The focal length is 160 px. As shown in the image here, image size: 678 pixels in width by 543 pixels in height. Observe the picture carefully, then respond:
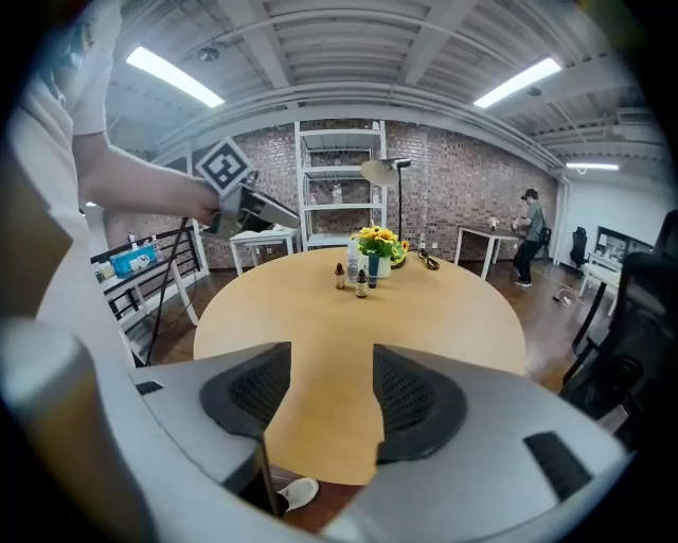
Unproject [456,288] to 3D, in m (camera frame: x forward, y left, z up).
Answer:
(0.456, -0.401, -0.076)

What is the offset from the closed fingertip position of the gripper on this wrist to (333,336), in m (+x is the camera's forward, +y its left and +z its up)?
(0.211, -0.002, -0.094)

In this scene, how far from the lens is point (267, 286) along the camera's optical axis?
54.2 cm

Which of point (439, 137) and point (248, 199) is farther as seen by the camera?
point (439, 137)

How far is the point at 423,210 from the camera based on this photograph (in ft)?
7.657

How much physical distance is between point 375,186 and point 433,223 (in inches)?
45.89

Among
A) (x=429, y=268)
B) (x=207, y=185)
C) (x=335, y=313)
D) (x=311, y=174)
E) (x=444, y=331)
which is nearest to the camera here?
(x=207, y=185)

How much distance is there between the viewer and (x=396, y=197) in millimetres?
2293

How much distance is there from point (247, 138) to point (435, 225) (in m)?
3.452

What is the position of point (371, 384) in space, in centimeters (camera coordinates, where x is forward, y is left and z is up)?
(21.1, -5.5, -18.3)

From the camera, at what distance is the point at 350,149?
79.17 inches

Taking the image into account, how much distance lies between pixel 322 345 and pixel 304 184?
2192 millimetres

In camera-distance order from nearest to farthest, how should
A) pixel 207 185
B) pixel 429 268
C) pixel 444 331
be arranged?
pixel 207 185 < pixel 444 331 < pixel 429 268

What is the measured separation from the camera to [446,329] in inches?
11.84

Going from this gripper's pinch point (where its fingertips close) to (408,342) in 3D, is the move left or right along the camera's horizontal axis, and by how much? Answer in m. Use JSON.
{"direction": "right", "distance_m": 0.152}

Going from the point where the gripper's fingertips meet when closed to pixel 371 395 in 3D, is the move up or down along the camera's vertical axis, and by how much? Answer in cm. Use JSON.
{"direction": "down", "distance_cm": 13.6}

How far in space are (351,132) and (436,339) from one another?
2015 mm

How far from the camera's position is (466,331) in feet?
0.926

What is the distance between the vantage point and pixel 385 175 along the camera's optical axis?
22.17 inches

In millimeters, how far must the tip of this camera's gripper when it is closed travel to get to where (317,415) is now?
163

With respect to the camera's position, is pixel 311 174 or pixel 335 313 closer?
pixel 335 313

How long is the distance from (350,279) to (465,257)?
10.471 feet

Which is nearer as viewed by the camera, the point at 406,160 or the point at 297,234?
the point at 406,160

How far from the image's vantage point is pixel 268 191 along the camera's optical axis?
7.568ft

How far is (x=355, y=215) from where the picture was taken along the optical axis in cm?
239.9

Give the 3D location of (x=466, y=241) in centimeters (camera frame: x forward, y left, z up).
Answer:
(246.6, -244.0, 46.5)

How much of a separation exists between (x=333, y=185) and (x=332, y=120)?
1.029 metres
